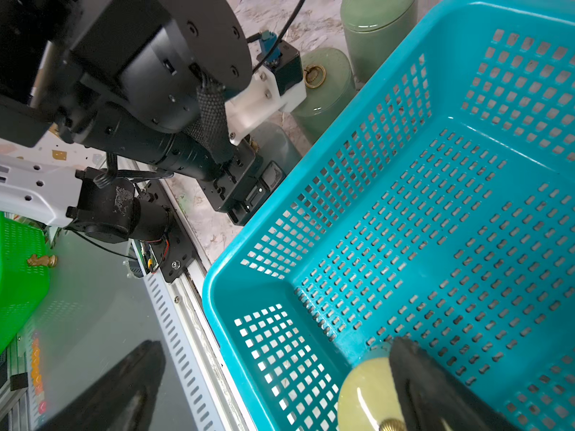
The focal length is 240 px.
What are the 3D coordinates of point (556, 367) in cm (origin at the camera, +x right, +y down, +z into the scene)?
(21.0, 11.1, 19.8)

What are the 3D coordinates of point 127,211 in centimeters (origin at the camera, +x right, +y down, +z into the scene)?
(-23.4, -0.5, 34.4)

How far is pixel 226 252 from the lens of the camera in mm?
234

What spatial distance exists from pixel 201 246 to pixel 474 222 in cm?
36.0

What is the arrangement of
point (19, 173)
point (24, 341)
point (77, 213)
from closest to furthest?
point (19, 173), point (77, 213), point (24, 341)

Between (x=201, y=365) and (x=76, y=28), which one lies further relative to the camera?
(x=201, y=365)

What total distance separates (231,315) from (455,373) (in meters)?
0.212

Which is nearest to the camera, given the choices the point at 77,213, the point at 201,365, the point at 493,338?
the point at 493,338

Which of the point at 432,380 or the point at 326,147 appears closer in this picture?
the point at 432,380

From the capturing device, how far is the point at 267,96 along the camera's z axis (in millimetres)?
211

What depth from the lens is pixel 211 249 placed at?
0.382 m

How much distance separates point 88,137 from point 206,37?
96 millimetres

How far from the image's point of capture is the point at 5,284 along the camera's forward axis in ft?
1.550

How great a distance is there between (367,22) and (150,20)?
9.35 inches

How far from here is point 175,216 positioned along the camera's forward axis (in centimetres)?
42.3

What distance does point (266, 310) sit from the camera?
0.872ft

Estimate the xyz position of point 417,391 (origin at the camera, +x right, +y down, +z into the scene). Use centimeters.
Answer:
(4.3, 5.5, 8.3)

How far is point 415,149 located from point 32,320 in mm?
855

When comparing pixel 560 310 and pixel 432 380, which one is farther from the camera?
pixel 560 310

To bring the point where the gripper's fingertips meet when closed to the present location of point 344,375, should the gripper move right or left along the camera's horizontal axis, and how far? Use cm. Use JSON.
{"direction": "right", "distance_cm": 6.2}

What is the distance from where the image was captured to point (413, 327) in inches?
9.77

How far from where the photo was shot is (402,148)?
0.284 m

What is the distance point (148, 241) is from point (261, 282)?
0.251 m

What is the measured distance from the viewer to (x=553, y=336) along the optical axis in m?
0.206

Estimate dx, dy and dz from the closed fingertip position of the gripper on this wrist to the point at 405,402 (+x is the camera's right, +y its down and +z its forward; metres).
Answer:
(0.045, 0.012, -0.007)

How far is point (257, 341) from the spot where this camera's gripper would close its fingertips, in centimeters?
14.7

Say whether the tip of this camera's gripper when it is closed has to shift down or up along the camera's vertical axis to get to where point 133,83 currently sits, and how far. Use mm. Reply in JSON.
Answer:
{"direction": "up", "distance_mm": 119}
